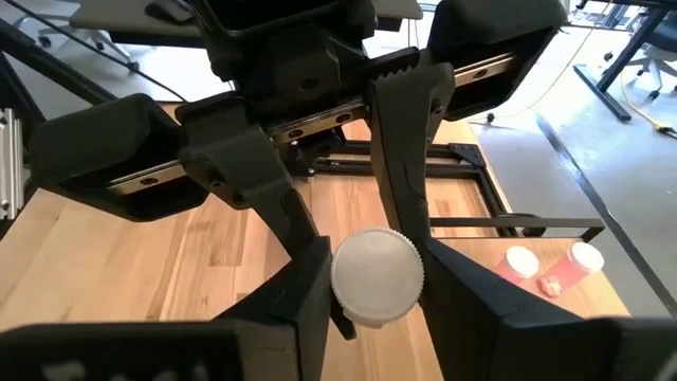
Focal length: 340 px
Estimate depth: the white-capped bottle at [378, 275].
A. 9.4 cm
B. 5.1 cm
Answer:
A
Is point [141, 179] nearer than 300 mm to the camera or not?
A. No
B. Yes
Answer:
B
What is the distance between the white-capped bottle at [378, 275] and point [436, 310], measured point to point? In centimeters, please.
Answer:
1.7 cm
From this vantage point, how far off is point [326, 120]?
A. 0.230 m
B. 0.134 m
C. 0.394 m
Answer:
B
